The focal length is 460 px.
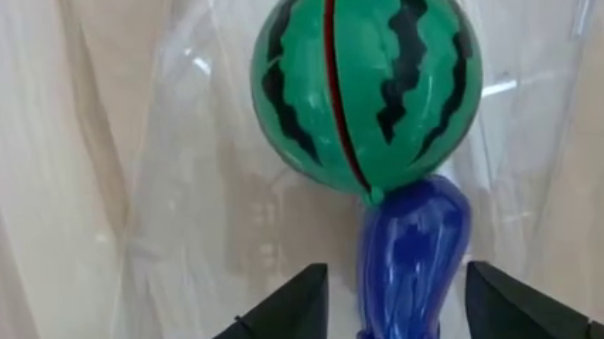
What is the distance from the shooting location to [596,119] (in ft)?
0.513

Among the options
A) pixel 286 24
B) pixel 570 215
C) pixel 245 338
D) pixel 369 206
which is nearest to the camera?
pixel 245 338

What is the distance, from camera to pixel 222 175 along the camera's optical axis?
16.9cm

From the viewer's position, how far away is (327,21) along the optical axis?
103 mm

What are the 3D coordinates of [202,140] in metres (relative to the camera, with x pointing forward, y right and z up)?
(0.169, -0.035, 0.010)

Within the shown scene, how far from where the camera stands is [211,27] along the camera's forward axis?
167 millimetres

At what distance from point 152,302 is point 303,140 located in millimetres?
102

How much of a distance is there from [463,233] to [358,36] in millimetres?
71

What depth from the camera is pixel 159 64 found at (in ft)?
0.555

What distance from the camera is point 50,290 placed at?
17.6 cm

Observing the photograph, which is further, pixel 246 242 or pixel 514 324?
pixel 246 242

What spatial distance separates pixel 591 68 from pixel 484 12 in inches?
1.73

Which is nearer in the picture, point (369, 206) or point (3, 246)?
point (369, 206)

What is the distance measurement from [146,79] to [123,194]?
0.137 feet

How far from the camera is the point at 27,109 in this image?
17.4 cm

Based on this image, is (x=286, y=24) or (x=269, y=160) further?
(x=269, y=160)

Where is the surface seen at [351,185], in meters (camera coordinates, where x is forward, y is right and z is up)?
(0.115, 0.013, -0.004)

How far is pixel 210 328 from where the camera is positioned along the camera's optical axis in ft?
0.562

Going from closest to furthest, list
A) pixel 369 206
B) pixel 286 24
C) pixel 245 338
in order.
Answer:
pixel 245 338 → pixel 286 24 → pixel 369 206

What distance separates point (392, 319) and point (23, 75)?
0.152 meters

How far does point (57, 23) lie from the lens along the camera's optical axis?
6.76 inches

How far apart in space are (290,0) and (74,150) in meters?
0.105

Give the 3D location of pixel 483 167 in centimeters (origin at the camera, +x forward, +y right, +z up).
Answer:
(16.0, 6.6, 0.1)
